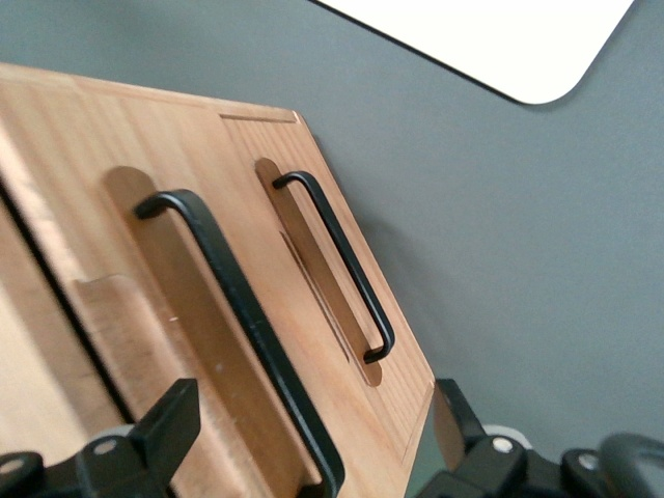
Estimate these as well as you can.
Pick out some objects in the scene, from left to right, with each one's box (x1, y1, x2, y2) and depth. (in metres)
- wooden box: [0, 65, 433, 498]; 0.157 m
- white board: [320, 0, 633, 104]; 0.339 m

